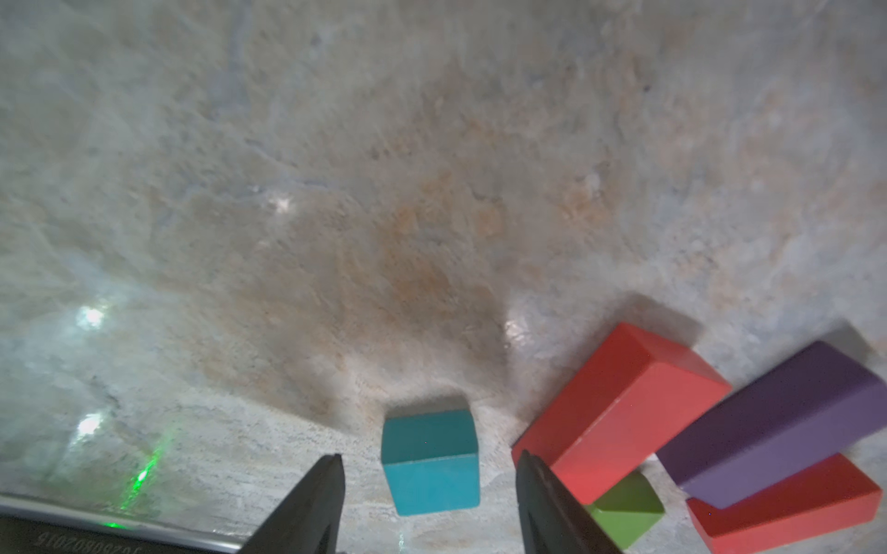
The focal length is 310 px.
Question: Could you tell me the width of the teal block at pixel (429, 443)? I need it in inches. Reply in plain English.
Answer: 1.1 inches or so.

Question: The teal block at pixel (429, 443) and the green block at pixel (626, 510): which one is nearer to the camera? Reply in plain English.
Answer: It looks like the teal block is nearer.

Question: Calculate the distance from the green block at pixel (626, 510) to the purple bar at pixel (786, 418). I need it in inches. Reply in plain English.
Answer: I get 2.2 inches.

